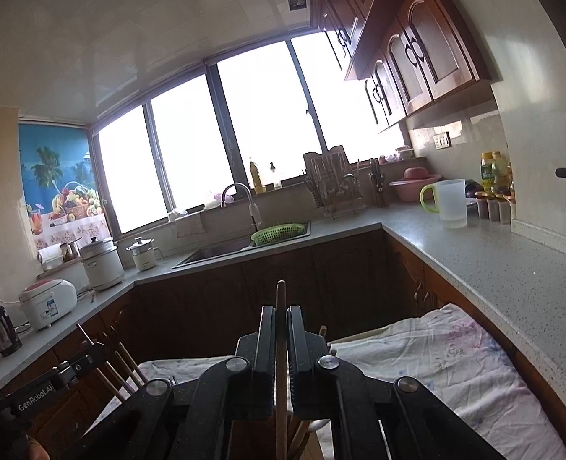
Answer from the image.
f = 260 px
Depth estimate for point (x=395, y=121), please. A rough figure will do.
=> About 1167 millimetres.
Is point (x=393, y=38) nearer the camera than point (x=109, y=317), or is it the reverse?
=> Point (x=393, y=38) is closest.
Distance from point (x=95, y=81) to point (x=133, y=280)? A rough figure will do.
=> approx 1409 millimetres
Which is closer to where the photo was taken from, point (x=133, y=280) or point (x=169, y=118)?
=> It's point (x=133, y=280).
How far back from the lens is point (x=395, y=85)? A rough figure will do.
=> 997 millimetres or so.
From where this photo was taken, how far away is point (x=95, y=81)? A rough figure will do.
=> The camera is 1217 millimetres from point (x=95, y=81).
